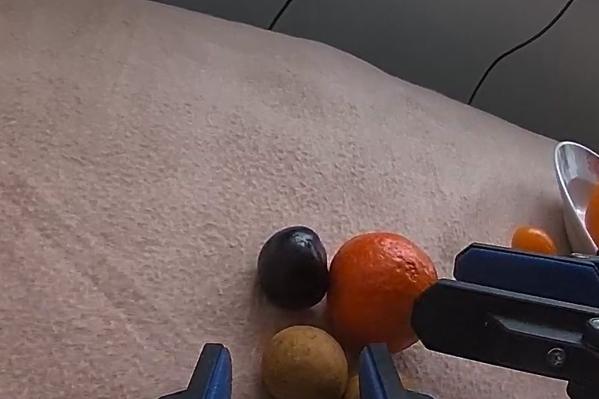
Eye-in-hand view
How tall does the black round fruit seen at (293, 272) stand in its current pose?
I'd say 1.8 centimetres.

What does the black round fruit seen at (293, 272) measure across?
Just about 2.3 centimetres.

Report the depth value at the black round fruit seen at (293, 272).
14.8 centimetres or so.

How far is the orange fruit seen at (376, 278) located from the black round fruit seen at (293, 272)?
Close to 2.7 centimetres.

